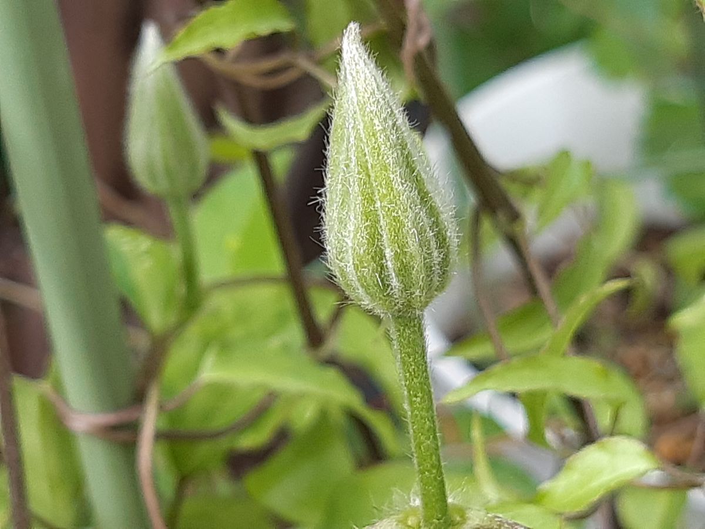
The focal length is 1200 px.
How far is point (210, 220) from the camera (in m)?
0.190
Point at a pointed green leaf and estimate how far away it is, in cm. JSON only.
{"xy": [564, 383], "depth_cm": 12.3}
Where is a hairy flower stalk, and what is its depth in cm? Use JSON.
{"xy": [167, 145], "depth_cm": 14.9}
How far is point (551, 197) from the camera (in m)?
0.153
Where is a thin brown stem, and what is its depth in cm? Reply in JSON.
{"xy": [133, 436], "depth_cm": 13.9}
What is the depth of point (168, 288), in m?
0.170
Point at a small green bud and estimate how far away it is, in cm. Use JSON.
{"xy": [383, 196], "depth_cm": 10.3}
